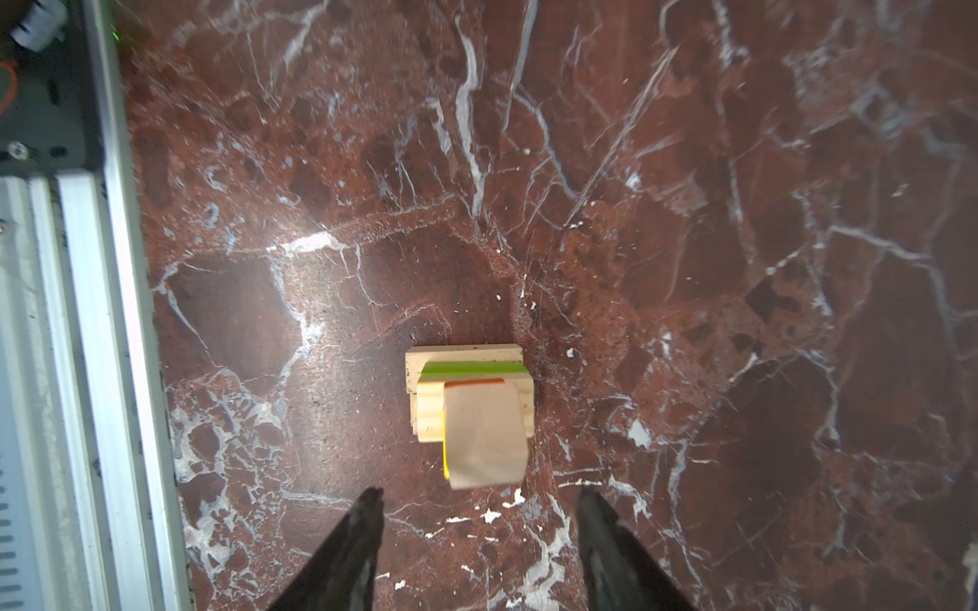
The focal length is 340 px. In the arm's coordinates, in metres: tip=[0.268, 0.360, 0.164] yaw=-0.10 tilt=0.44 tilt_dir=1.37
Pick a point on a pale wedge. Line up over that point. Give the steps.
Pale wedge: at (484, 433)
Spot straight below the gripper: (468, 448)
Error right in the picture ≈ 0.006 m
Error up in the picture ≈ 0.005 m
Picture right, in the arm's axes = (cos(yaw), sin(yaw)) = (cos(-0.10), sin(-0.10)) = (0.995, -0.100)
Picture up, in the arm's axes = (-sin(yaw), cos(yaw)) = (0.100, 0.995)
Move = error right × picture right + error up × picture up = 0.006 × (0.995, -0.100) + 0.005 × (0.100, 0.995) = (0.006, 0.004) m
New position = tip + move = (0.268, 0.360) + (0.006, 0.004) = (0.274, 0.364) m
Length of the move = √(0.006² + 0.004²) = 0.007 m
Lined up already (within 0.02 m)? 0.007 < 0.02, so yes
